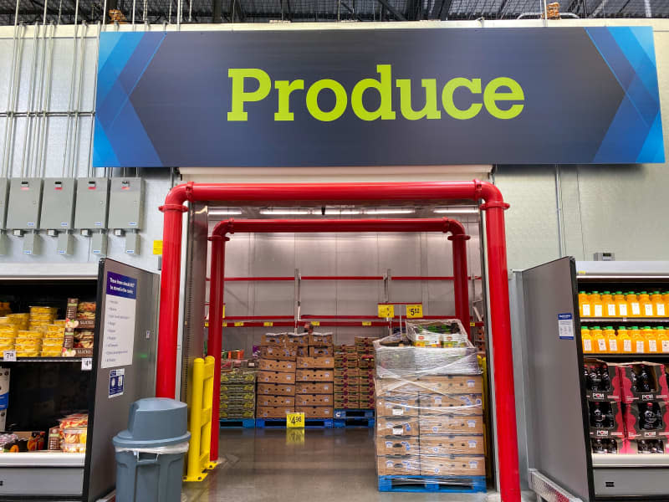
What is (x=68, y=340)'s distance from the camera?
422 cm

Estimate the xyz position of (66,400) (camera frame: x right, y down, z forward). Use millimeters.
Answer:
(-3045, 1696, 5121)

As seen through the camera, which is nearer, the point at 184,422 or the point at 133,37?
the point at 184,422

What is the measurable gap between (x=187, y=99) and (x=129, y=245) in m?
1.82

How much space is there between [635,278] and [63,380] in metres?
6.23

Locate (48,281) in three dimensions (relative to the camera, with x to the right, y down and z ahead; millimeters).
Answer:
(-2989, 320, 4719)

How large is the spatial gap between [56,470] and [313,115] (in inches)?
171

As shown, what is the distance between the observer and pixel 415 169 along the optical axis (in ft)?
17.2

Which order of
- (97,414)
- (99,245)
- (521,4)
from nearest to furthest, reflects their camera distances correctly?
(97,414) < (99,245) < (521,4)

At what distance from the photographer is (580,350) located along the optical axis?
12.3ft

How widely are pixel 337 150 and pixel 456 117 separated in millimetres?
1421

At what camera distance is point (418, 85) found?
5285 millimetres

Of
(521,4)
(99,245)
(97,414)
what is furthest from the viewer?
(521,4)

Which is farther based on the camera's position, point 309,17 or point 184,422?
point 309,17

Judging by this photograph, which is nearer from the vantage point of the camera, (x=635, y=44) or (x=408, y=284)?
(x=635, y=44)

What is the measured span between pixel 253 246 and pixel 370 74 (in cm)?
802

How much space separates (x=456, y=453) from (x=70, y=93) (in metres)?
6.22

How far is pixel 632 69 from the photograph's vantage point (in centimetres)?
523

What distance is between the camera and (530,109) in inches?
205

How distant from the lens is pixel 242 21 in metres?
12.0

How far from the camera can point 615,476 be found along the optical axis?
4.14 m

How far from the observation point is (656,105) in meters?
5.16

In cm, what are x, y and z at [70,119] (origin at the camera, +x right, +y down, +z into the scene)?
(-323, -161, 552)
